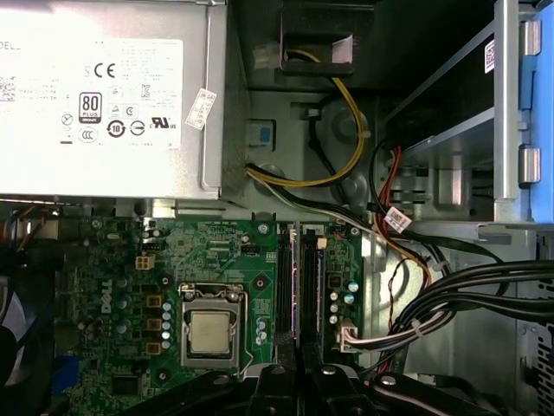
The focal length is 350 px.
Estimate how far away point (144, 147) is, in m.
0.131
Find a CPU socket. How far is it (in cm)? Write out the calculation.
Position in the image: (212, 307)
Edges: (182, 326), (241, 326)
Apparent size = 241 − 182 = 59 px
Physical size ≈ 4.5 cm
Distance from the camera = focal length × physical size ÷ apparent size = 350 × 4.5 ÷ 59 = 26.7 cm
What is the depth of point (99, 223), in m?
0.270
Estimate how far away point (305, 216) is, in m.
0.277
